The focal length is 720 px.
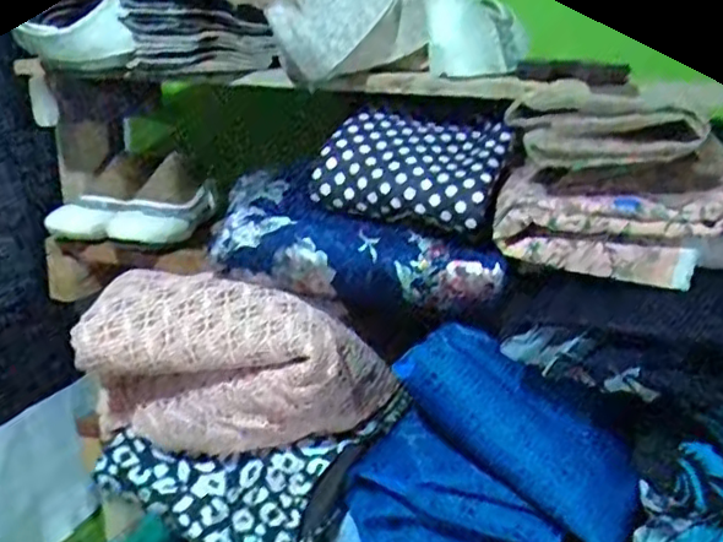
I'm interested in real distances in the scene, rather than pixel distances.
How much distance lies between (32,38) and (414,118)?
15.11 inches

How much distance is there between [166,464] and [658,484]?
0.495 meters

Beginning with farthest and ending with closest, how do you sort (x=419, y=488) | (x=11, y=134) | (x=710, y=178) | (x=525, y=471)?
(x=11, y=134), (x=419, y=488), (x=525, y=471), (x=710, y=178)

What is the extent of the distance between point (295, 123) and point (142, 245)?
24.0 centimetres

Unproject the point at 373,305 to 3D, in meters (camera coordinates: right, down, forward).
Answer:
(0.012, 0.035, 0.724)

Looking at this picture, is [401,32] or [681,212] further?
[401,32]

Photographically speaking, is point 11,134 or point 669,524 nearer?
point 669,524

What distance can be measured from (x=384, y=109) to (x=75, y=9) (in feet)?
1.019

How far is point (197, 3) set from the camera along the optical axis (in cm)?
72.0

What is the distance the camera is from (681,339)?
2.067 ft

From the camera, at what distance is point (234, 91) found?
2.496 ft

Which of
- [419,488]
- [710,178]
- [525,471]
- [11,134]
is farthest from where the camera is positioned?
[11,134]

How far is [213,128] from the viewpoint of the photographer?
80.0cm

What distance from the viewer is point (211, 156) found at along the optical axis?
81.7cm

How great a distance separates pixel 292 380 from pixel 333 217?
6.30 inches

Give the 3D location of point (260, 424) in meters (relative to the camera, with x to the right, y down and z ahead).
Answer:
(-0.104, 0.159, 0.742)

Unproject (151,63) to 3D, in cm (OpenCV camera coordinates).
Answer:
(-21.3, -21.1, 73.0)

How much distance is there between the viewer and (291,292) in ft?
2.357

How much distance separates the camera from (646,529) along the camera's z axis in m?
0.612

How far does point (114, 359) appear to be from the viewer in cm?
70.9

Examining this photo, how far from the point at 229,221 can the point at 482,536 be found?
38.7 cm

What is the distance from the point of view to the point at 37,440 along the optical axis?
966 millimetres
